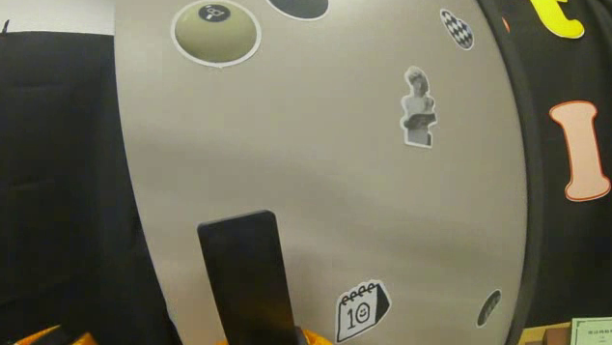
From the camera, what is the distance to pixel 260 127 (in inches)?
6.33

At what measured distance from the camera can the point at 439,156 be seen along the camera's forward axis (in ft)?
0.767

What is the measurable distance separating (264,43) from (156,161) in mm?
97

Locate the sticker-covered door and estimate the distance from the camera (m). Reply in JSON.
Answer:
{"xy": [328, 169], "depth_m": 0.178}

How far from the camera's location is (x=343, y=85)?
0.189m

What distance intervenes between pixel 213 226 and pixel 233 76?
9.5 cm

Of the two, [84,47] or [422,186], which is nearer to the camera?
[422,186]

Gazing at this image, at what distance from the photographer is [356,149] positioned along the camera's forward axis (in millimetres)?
190

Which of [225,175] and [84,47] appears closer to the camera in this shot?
[225,175]

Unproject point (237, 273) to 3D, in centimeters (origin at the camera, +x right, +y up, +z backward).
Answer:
(-2.5, -4.2, -10.8)

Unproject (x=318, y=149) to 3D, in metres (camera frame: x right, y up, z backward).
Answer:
(0.007, 0.015, -0.176)

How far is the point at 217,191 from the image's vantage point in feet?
0.482

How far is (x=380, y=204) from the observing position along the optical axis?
19.8 cm

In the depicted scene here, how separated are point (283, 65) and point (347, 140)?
0.063 metres

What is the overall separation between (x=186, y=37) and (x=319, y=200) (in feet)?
0.417

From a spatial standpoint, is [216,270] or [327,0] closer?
[216,270]

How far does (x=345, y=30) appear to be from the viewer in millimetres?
197

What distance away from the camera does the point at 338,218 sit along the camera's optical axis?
0.180 m
